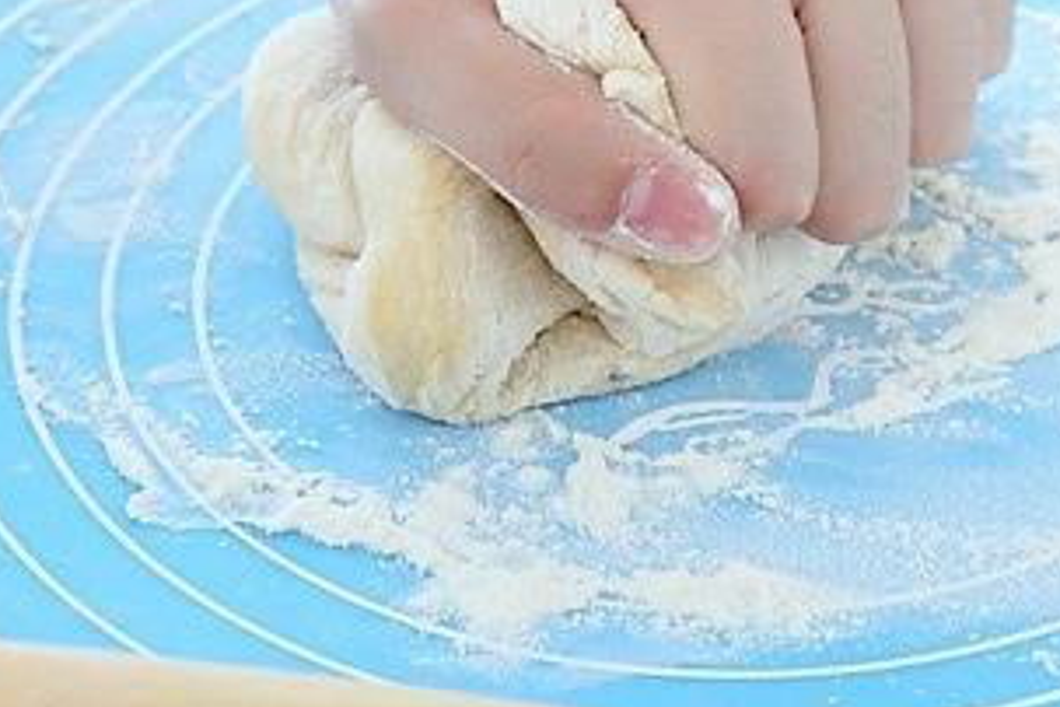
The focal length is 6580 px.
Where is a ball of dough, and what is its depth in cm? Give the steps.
Pixel: (470, 246)
Edge pixels: (246, 127), (757, 337)
Apparent span = √((757 − 246)² + (337 − 127)²) = 552 px
Real span ≈ 7.4 cm
Distance from the camera = focal length × real span / apparent span = 6580 × 7.4 / 552 = 88.2 cm
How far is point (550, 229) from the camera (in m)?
0.877
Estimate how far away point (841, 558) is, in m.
0.851
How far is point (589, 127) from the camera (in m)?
0.871
